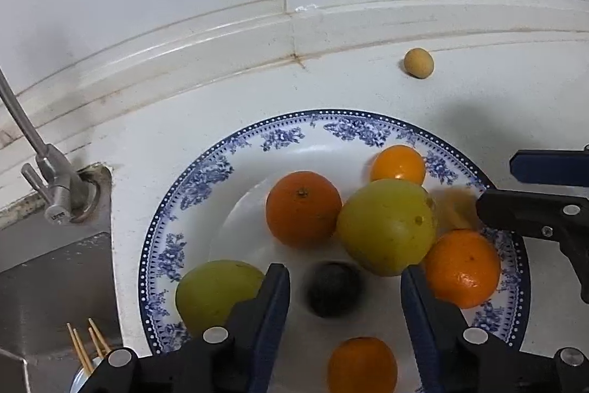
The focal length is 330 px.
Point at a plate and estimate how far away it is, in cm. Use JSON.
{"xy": [208, 215], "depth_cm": 18.5}
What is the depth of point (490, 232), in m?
0.184
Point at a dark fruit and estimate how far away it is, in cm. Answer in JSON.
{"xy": [335, 284], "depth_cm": 15.7}
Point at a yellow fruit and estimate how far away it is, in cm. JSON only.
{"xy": [386, 225], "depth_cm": 14.3}
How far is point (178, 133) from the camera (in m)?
0.237
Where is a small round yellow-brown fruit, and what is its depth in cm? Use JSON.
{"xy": [416, 61], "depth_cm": 27.8}
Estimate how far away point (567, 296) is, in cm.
16.9
